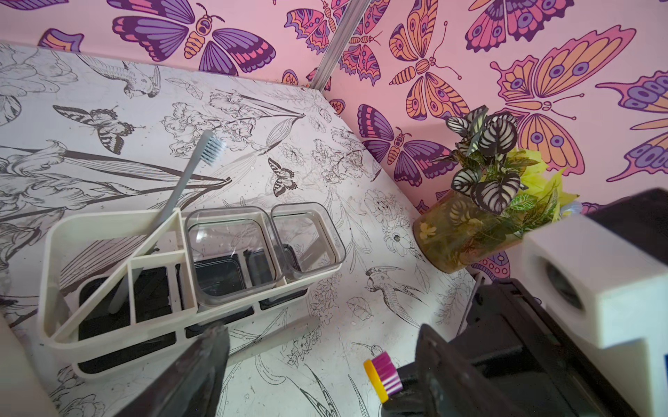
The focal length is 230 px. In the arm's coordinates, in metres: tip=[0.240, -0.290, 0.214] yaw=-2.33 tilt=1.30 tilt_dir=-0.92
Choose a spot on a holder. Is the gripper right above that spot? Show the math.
Holder: pixel (108, 224)
Spot straight below the gripper: (215, 404)
Error right in the picture ≈ -0.122 m
Error up in the picture ≈ 0.078 m
Picture right, in the arm's axes = (cos(yaw), sin(yaw)) = (cos(-2.33), sin(-2.33)) = (-0.688, -0.725)
Picture up, in the arm's axes = (-sin(yaw), cos(yaw)) = (0.725, -0.688)
Move = error right × picture right + error up × picture up = -0.122 × (-0.688, -0.725) + 0.078 × (0.725, -0.688) = (0.140, 0.035) m
New position = tip + move = (0.240, -0.290) + (0.140, 0.035) = (0.380, -0.255) m
Length of the move = √(0.140² + 0.035²) = 0.144 m
Lined up (within 0.02 m)? 0.144 ≥ 0.02, so no
